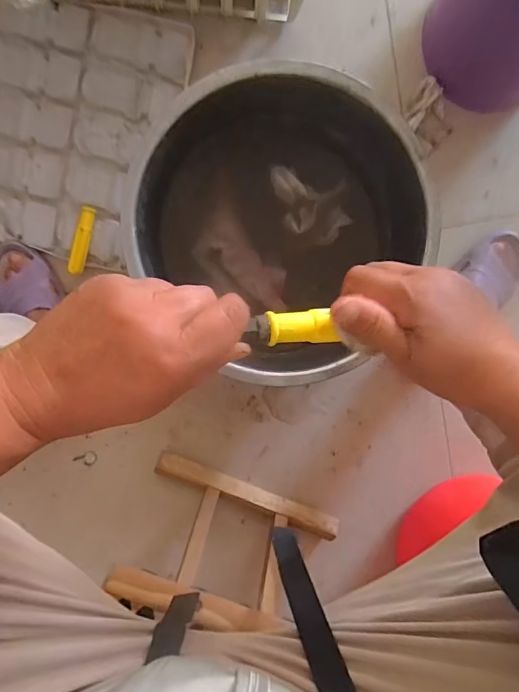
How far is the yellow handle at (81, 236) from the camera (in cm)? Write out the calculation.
Endpoints: (88, 206), (73, 275)
Actual size: about 10.2 cm
Size in pixels = sqrt((88 - 73)^2 + (275 - 206)^2) = 71 px
Focal length: about 440 px
Distance from the camera = focal length * actual size / size in pixels = 440 * 10.2 / 71 = 63.2 cm
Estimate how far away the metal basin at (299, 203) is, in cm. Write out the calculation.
Endpoints: (278, 61), (278, 386)
Actual size: about 44.5 cm
Size in pixels = 386 - 61 = 325 px
Distance from the camera = focal length * actual size / size in pixels = 440 * 44.5 / 325 = 60.2 cm
